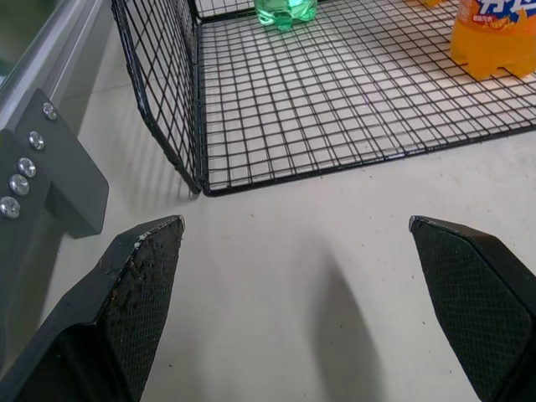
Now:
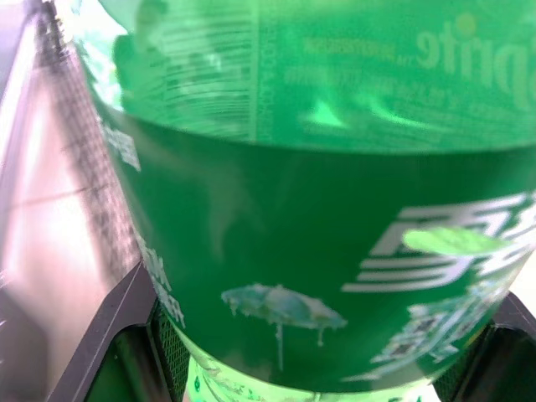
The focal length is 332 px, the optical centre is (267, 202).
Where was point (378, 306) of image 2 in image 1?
out of view
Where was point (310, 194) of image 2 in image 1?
out of view
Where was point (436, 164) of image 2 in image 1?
out of view
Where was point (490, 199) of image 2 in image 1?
out of view
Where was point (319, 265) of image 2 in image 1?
out of view
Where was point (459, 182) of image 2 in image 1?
out of view
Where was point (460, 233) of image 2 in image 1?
out of view
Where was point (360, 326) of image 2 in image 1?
out of view
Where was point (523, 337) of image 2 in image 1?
out of view
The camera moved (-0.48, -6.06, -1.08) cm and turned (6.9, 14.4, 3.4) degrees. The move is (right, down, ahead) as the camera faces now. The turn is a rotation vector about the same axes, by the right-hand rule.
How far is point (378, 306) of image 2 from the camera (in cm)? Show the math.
Same point in image 1: out of view, so can't triangulate
Depth ≈ 4.5 cm
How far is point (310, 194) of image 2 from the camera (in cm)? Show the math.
Same point in image 1: out of view, so can't triangulate
Depth ≈ 3.7 cm
